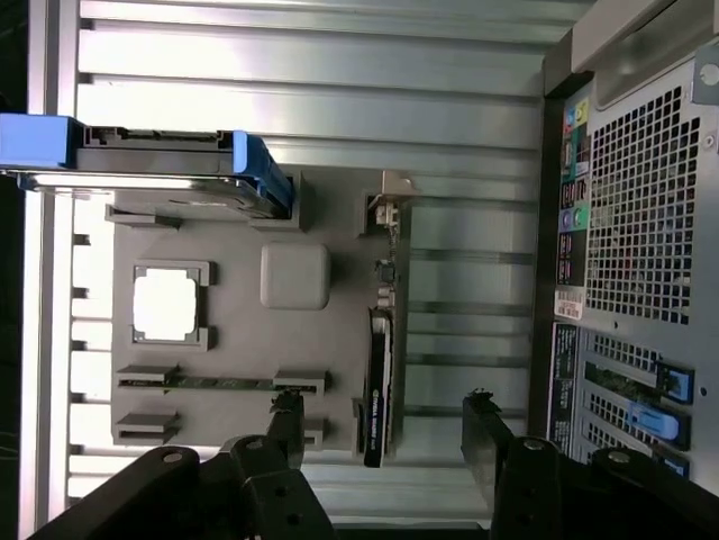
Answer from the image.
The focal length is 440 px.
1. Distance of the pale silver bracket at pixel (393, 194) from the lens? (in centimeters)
~20.8 cm
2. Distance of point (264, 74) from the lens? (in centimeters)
~32.9 cm
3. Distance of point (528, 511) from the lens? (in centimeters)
~7.8 cm
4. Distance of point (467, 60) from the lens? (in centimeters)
~32.8 cm
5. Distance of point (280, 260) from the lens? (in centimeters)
~18.7 cm
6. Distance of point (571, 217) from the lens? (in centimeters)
~30.1 cm
